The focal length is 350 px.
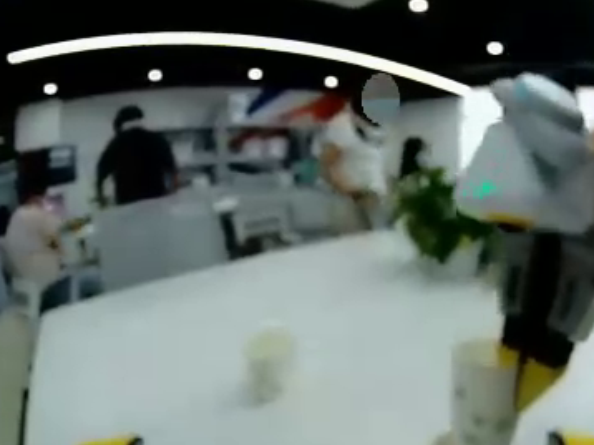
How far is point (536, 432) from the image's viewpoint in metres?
0.315

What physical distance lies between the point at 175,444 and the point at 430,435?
1.088 feet

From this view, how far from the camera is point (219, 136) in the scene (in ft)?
17.289

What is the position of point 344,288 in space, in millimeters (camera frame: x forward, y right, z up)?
(908, 124, -170)

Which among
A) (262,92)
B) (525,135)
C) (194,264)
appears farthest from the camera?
(262,92)

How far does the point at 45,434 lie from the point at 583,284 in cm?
65.2

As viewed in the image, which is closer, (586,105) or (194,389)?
(194,389)

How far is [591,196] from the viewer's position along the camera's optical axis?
12.6 cm

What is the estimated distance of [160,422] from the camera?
415mm

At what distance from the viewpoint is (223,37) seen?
3.426 m

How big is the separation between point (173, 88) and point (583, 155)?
5666mm

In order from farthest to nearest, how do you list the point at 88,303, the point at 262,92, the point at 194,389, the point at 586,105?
1. the point at 262,92
2. the point at 586,105
3. the point at 88,303
4. the point at 194,389

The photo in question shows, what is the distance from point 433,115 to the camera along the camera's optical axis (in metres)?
6.270

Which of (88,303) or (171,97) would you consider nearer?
(88,303)

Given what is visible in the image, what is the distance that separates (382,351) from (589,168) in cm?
52.4

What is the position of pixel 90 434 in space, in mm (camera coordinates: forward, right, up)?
(379, -312, -283)

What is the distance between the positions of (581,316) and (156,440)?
0.482 metres

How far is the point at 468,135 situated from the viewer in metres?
5.713

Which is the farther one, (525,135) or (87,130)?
(87,130)

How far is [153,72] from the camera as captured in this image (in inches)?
172.95

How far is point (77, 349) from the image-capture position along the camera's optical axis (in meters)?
0.635

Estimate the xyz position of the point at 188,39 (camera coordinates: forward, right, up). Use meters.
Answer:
(3.247, -1.158, 1.965)

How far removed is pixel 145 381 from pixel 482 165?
1.926 ft
